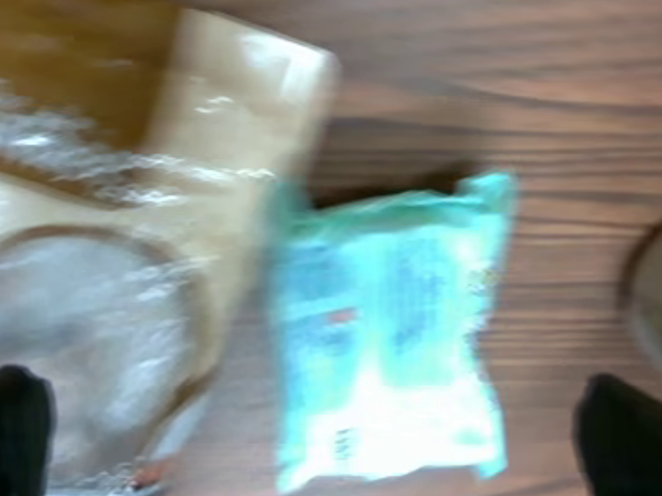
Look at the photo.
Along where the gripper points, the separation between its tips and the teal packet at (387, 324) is 7.1 cm.
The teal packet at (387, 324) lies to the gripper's right.
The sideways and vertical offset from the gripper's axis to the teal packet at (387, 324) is 2.5 cm to the right and 4.2 cm down.
